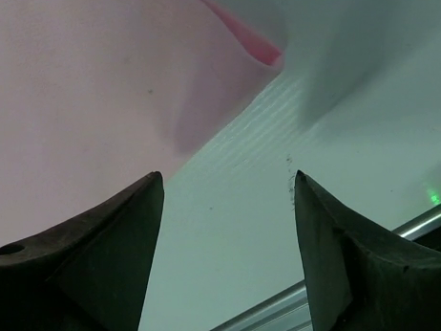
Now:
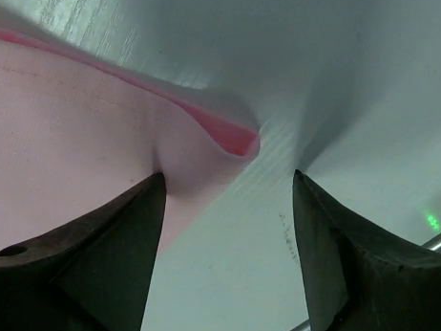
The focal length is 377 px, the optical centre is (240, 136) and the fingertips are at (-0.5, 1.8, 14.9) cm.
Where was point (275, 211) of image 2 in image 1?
[283, 154]
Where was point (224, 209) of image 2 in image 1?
[233, 144]
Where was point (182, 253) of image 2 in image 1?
[186, 188]
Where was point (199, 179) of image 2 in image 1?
[219, 95]
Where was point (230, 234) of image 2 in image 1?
[236, 174]
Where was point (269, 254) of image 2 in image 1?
[271, 203]
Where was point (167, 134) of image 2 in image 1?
[193, 40]
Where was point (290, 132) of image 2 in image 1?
[306, 71]
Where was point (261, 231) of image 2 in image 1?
[266, 174]
